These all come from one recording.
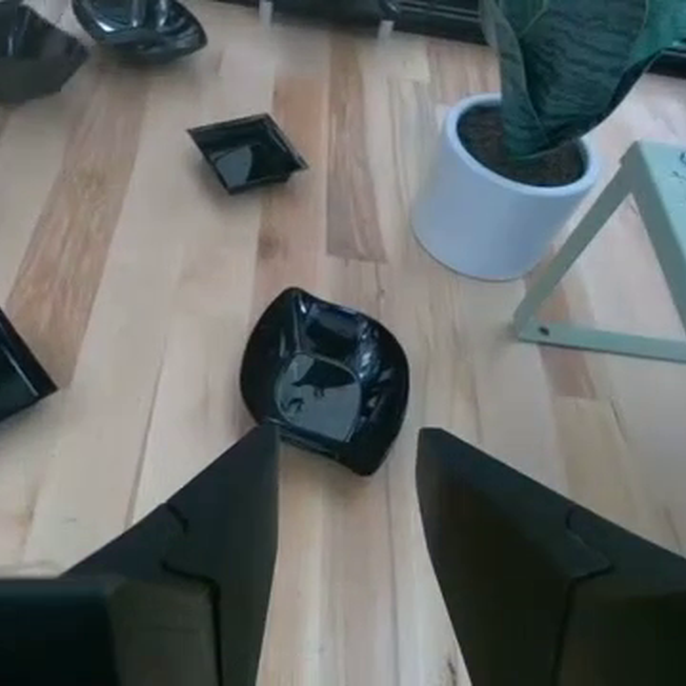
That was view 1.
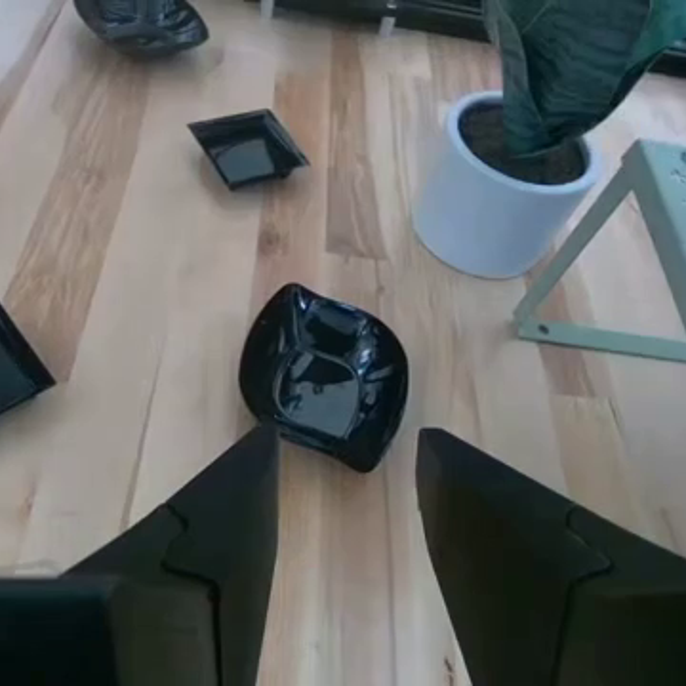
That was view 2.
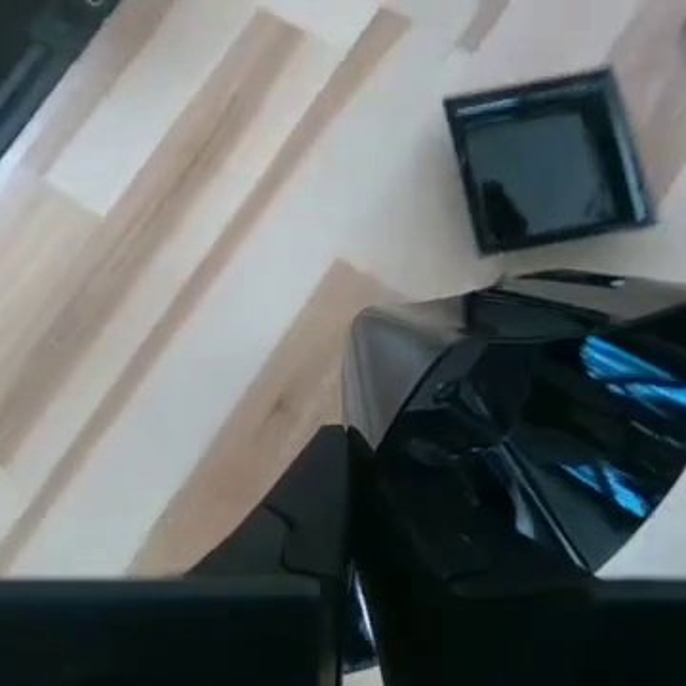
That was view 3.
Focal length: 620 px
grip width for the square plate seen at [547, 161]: 0.062 m
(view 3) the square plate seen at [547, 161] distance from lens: 0.226 m
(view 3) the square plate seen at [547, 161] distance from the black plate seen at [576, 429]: 0.151 m
